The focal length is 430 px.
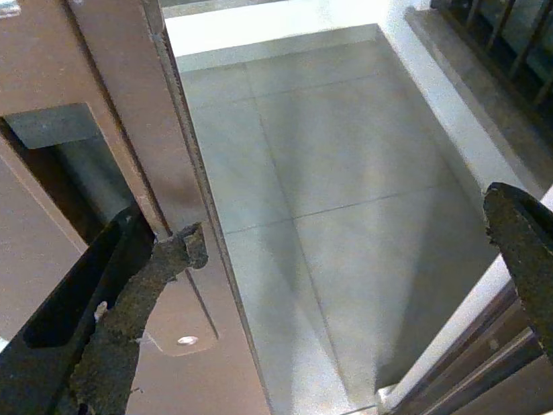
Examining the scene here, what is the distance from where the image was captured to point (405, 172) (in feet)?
4.49

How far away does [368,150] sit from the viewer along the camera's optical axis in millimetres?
1408

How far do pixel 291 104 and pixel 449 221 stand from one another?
25.94 inches

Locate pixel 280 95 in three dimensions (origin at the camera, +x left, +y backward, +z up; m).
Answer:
(-0.019, -1.526, 0.396)

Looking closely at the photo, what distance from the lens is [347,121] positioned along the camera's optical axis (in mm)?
1464

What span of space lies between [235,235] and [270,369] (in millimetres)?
393

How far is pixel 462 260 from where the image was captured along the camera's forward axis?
4.029 feet

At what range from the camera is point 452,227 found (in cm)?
127.5

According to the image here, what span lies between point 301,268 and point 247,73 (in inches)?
30.16

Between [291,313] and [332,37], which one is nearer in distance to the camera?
[291,313]

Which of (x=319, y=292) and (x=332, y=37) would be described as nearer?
(x=319, y=292)

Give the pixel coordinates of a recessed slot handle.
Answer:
[62,161]

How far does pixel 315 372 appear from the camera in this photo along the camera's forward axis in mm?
1104

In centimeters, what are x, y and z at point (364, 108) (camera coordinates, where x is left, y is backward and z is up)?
(-30.9, -148.8, 34.3)

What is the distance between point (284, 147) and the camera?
1426mm

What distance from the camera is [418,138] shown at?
142.2 cm

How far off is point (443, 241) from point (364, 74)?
680mm
